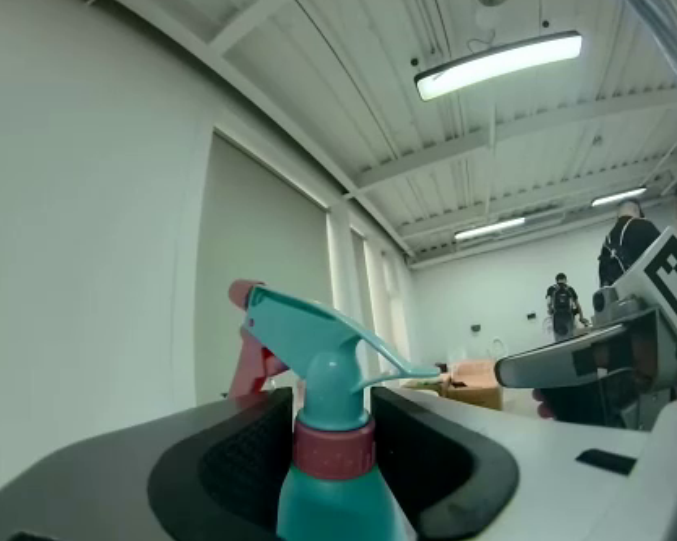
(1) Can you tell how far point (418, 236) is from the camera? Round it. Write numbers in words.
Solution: Four hundred forty centimetres
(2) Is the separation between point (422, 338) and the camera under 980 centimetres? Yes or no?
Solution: Yes
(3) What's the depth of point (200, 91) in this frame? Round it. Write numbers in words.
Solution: One hundred nineteen centimetres
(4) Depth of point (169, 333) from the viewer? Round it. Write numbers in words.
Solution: Eighty-three centimetres
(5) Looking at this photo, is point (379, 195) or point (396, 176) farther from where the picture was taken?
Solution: Point (379, 195)
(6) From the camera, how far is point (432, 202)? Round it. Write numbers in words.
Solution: Three hundred sixty-six centimetres
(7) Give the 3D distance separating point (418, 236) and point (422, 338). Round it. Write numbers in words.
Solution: Two hundred fifteen centimetres
